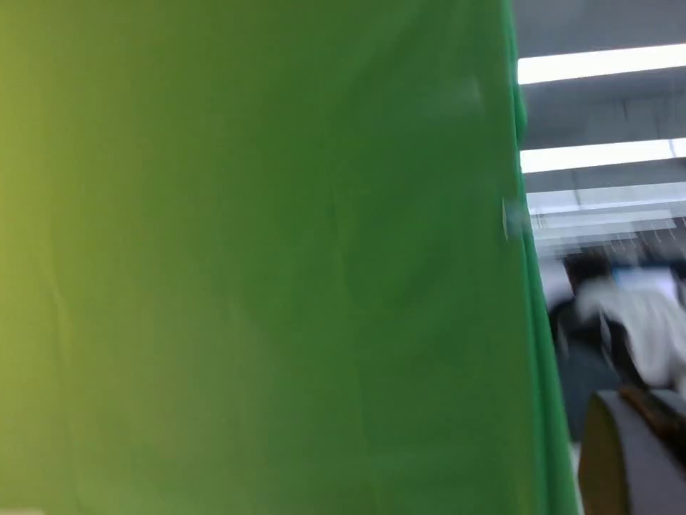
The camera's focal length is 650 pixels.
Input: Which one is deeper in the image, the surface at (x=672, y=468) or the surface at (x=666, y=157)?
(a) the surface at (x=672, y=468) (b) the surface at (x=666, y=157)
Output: (b)
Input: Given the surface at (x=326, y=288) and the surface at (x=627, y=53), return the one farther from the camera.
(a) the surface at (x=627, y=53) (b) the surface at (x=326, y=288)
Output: (a)
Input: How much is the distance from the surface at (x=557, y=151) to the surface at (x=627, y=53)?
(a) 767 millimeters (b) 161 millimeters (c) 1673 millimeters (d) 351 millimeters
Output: (a)
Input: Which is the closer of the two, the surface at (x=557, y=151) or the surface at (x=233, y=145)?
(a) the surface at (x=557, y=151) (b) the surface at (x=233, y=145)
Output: (b)
